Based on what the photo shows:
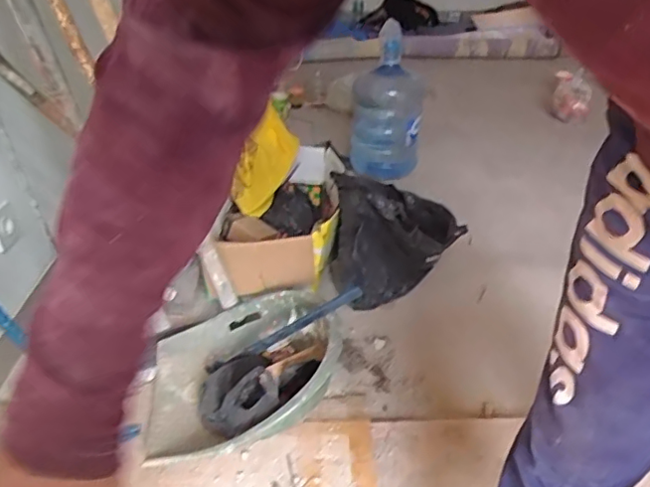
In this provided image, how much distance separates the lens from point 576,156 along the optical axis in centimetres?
267.0

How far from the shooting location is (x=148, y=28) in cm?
28.9

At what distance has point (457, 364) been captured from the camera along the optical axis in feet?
4.212

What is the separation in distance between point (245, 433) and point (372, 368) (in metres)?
0.401

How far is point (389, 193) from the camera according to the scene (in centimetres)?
142.2

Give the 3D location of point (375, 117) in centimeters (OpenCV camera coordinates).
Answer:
(18.1, -45.4, 200.2)

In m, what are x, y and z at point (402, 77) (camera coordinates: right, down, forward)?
(0.267, -0.577, 1.921)

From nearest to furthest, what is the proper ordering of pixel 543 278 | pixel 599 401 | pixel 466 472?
pixel 599 401
pixel 466 472
pixel 543 278

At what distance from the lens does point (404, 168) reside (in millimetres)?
2155

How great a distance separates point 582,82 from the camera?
2.517 meters

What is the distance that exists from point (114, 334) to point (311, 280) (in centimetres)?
111.0

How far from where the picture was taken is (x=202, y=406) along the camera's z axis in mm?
1041

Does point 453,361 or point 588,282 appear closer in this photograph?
point 588,282

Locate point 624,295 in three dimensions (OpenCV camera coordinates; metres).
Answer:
(0.258, 0.045, 0.477)

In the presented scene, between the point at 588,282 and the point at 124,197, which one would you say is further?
the point at 588,282

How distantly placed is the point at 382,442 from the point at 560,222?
1748mm

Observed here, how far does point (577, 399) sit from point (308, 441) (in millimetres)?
626

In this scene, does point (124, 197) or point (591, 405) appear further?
point (591, 405)

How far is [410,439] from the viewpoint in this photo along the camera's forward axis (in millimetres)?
1066

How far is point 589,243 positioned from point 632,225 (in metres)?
0.050

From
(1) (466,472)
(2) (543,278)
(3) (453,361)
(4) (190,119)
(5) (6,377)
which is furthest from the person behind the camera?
(2) (543,278)

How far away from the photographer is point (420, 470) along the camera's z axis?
3.317 ft

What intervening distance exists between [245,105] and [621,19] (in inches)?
7.43
